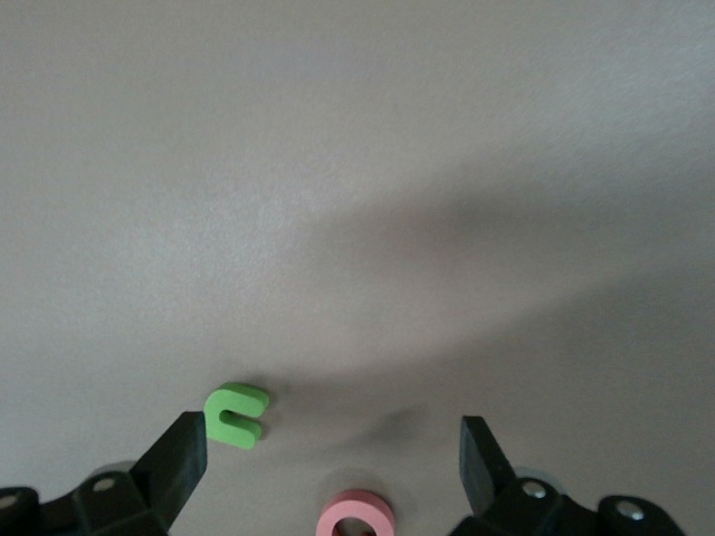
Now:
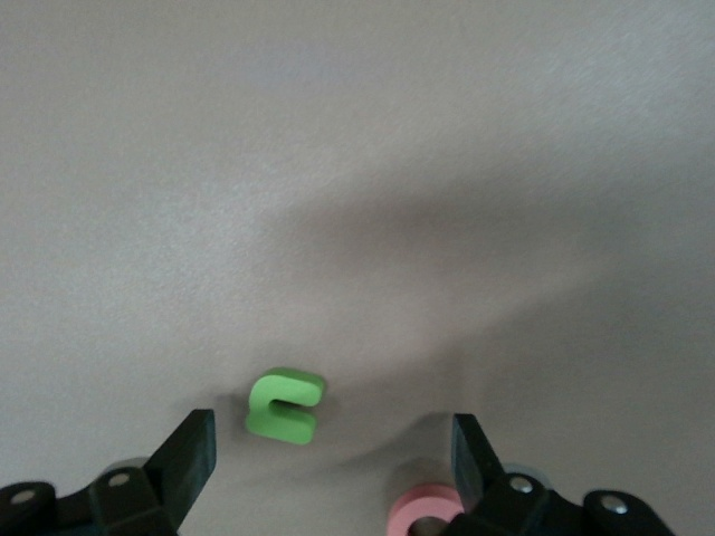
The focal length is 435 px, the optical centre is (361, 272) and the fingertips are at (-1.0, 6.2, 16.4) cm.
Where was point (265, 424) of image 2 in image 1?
[217, 429]
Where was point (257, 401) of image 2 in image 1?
[210, 411]
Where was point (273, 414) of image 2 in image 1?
[223, 422]
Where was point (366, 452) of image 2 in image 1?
[309, 456]
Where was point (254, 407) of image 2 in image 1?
[207, 415]
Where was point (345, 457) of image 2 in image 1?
[286, 460]
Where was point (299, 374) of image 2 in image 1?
[248, 389]
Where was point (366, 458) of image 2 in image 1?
[307, 462]
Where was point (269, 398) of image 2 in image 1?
[220, 408]
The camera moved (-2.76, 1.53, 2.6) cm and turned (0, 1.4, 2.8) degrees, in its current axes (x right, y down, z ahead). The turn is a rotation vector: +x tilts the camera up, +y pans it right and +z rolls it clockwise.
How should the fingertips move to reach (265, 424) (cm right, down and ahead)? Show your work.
Same point in image 1: (217, 429)
Lens distortion: small
Corrected for the turn = (217, 429) rotated by (0, -1.4, -2.8) degrees = (213, 437)
Disparity in x = 213 - 265 = -52 px
Pixels from centre = 213 - 361 = -148 px
Depth = (focal length * move right - pixels from centre * move ahead) / disparity = (435 * (-2.76) - (-148) * 2.6) / (-52) = (-1200.6 - (-384.8)) / (-52) = -815.8 / (-52) = 15.7 cm
Right of the camera = (x - centre x) * depth / focal length = (265 - 361) * 15.7 / 435 = -3.5 cm
Down from the camera = (y - centre y) * depth / focal length = (424 - 272) * 15.7 / 435 = 5.5 cm
Offset = (right, down, depth) - fingertips = (-3.5, 5.5, 15.7) - (-1.0, 6.2, 16.4) = (-2.5, -0.7, -0.7) cm
Between the fingers? maybe
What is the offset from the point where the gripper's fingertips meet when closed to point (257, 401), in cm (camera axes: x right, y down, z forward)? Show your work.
Same point in image 1: (210, 411)
Lens distortion: small
Corrected for the turn = (210, 411) rotated by (0, -1.4, -2.8) degrees = (205, 420)
Disparity in x = 205 - 257 = -52 px
Pixels from centre = 205 - 361 = -156 px
Depth = (focal length * move right - pixels from centre * move ahead) / disparity = (435 * (-2.76) - (-156) * 2.6) / (-52) = (-1200.6 - (-405.6)) / (-52) = -795 / (-52) = 15.3 cm
Right of the camera = (x - centre x) * depth / focal length = (257 - 361) * 15.3 / 435 = -3.7 cm
Down from the camera = (y - centre y) * depth / focal length = (401 - 272) * 15.3 / 435 = 4.5 cm
Offset = (right, down, depth) - fingertips = (-3.7, 4.5, 15.3) - (-1.0, 6.2, 16.4) = (-2.7, -1.7, -1.1) cm
Between the fingers? no
